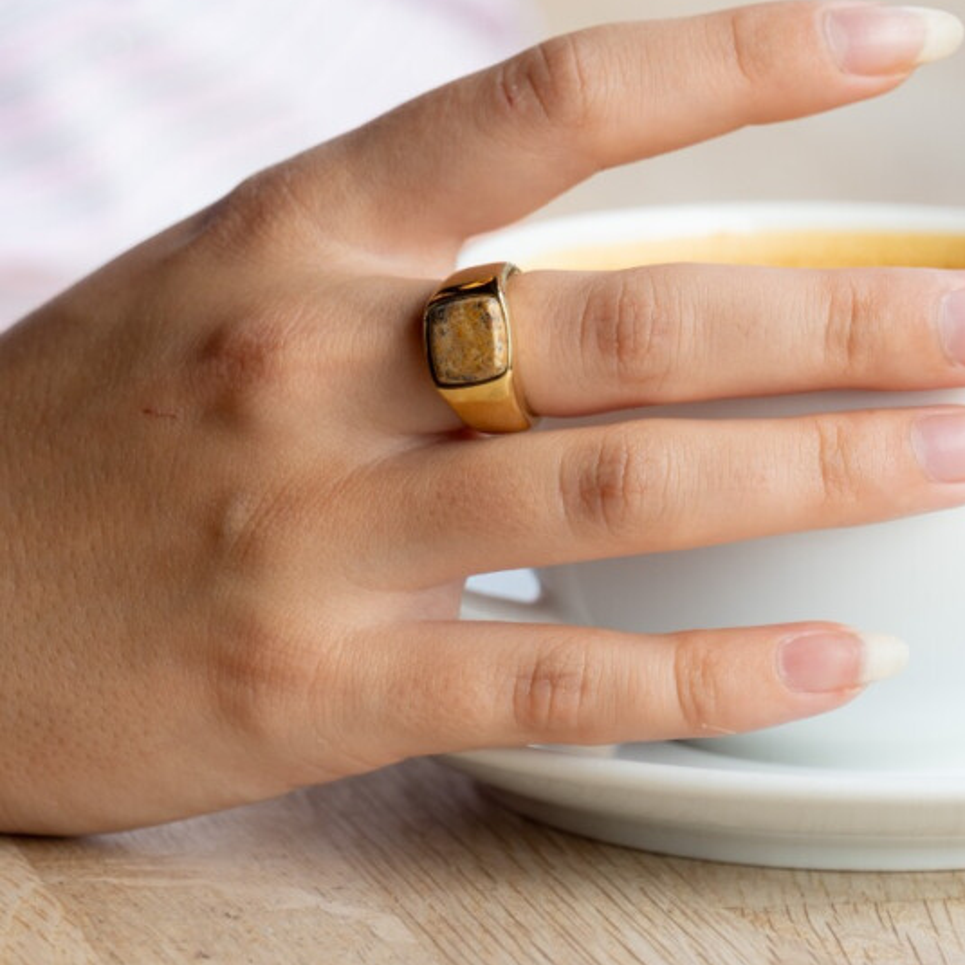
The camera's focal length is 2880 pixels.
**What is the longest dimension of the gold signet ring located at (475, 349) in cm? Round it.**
2 cm

